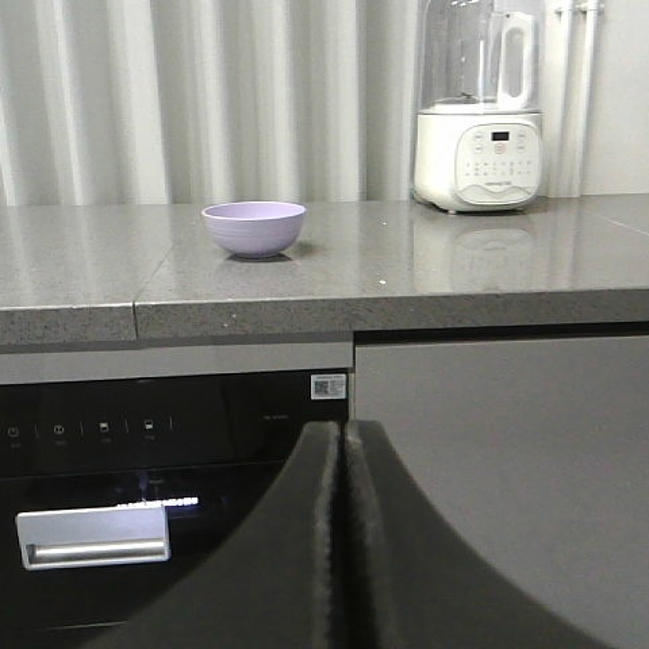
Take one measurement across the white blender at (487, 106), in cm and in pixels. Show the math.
Real size ≈ 21.2 cm
Edge pixels: (419, 106), (537, 106)
Size in the image = 537 - 419 = 118 px
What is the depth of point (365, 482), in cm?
9.5
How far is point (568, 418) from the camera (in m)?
0.783
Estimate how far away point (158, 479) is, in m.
0.753
